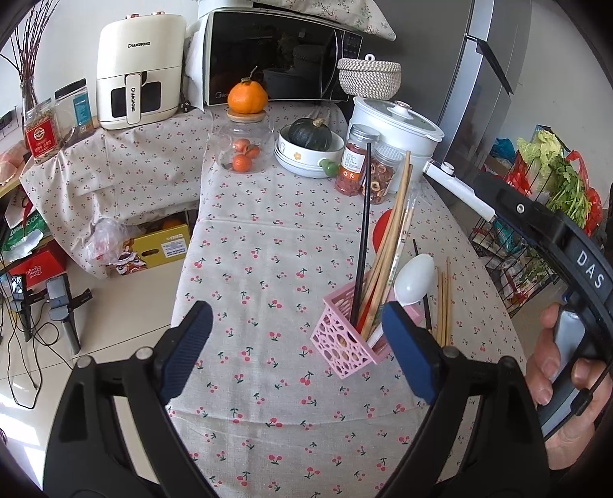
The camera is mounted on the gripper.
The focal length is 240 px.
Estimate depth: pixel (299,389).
22.7 cm

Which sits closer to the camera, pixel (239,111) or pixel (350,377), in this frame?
Pixel (350,377)

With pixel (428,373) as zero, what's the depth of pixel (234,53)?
33.1 cm

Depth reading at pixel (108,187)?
43.7 cm

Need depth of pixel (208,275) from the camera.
31.2 cm

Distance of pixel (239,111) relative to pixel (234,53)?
16.6 cm

